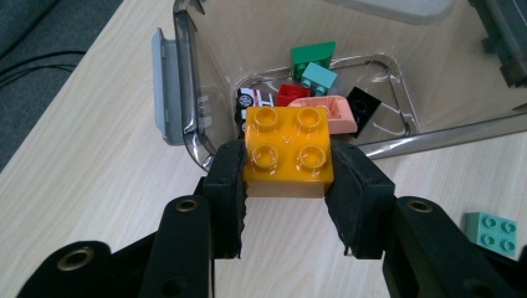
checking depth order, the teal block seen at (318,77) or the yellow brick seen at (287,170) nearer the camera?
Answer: The yellow brick.
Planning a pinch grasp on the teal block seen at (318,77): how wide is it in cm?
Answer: 3.1 cm.
